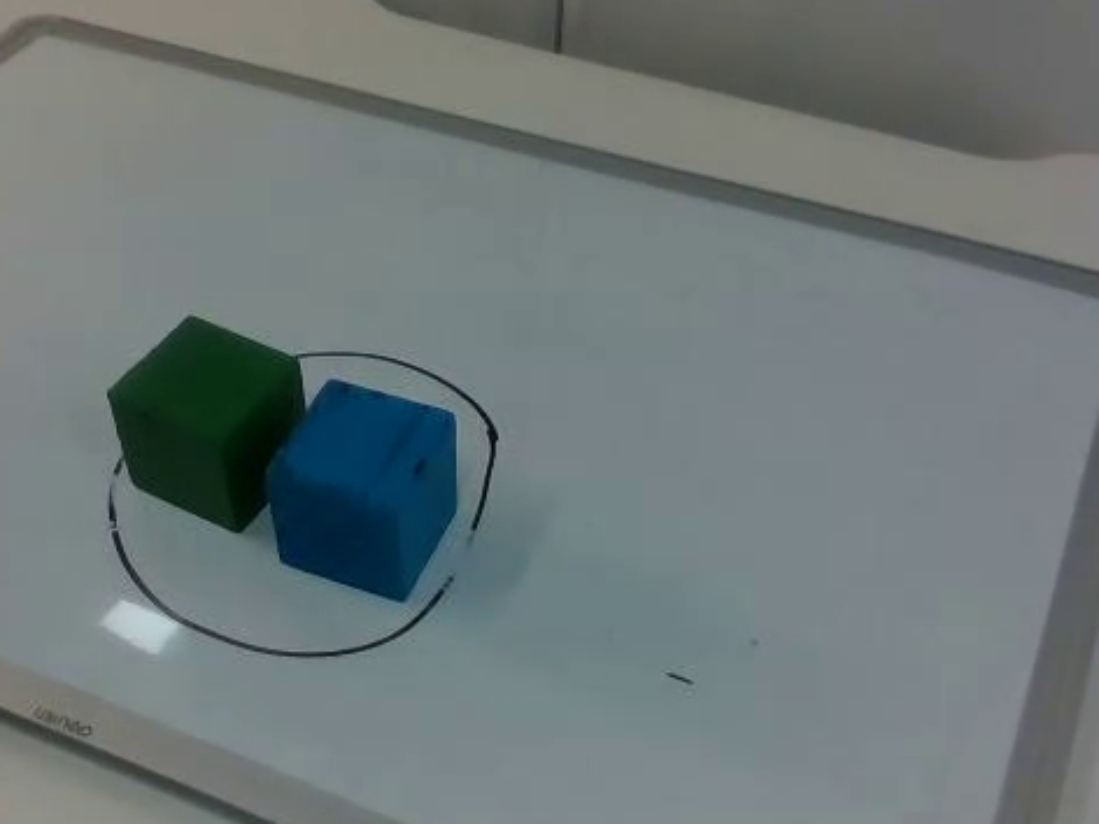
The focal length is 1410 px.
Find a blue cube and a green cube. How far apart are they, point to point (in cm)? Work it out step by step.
Blue cube: at (359, 485), depth ≈ 46.1 cm
Green cube: at (208, 422), depth ≈ 48.8 cm
Offset across the image ≈ 5.8 cm
Depth offset = 48.8 - 46.1 = 2.7 cm
Total distance = sqrt(offset across the image^2 + depth offset^2) = sqrt(5.8^2 + 2.7^2) = 6.4 cm
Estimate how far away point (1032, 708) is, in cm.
46.4
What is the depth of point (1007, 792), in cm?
44.3
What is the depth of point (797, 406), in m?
0.559
